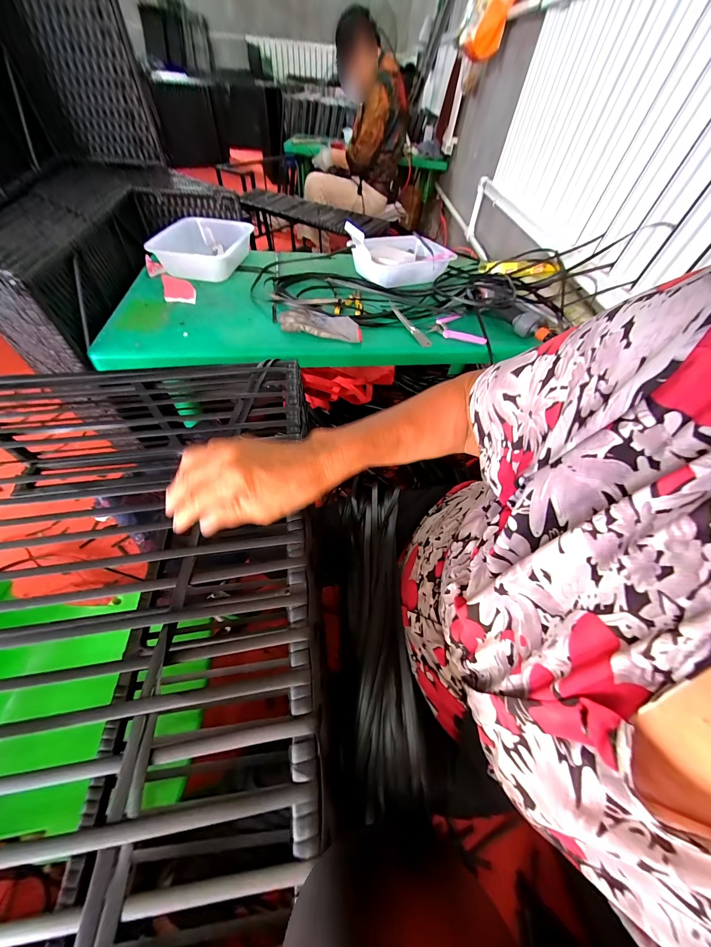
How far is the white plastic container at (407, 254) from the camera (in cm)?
86.3
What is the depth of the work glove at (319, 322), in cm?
68.8
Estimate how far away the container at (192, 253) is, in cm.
84.6
